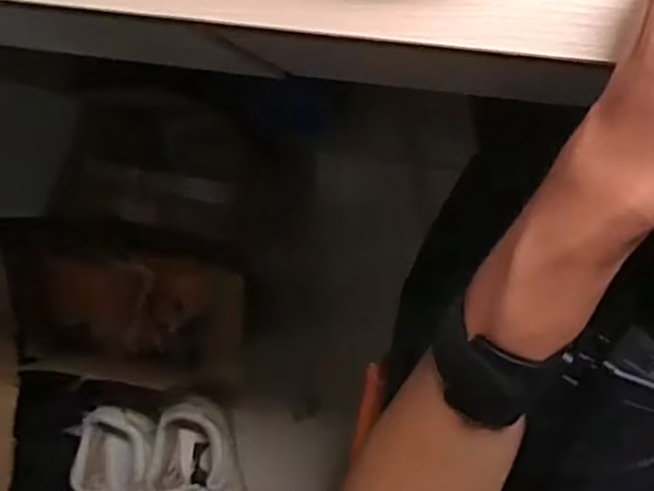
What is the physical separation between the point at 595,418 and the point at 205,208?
0.59 m

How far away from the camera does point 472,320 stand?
27.7cm

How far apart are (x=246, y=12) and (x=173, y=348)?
0.69m

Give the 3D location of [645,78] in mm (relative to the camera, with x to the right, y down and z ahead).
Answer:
(100, -52, 210)

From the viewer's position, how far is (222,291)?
89.7 cm

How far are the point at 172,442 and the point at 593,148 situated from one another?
91.7cm

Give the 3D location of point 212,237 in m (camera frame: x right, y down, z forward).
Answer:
(-0.132, -0.009, 0.884)

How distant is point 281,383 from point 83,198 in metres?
0.39

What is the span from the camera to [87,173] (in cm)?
90.1

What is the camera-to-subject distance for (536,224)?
247mm

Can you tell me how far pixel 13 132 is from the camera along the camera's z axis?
86.1 cm

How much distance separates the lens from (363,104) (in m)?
0.98

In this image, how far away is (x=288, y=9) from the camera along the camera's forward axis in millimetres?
285

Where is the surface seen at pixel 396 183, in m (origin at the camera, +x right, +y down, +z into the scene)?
(0.107, -0.091, 1.040)

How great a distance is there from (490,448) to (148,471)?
0.81m

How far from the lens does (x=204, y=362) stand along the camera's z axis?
92.5 centimetres

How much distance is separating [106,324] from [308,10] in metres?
0.73

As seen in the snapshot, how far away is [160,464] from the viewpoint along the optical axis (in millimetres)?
1021
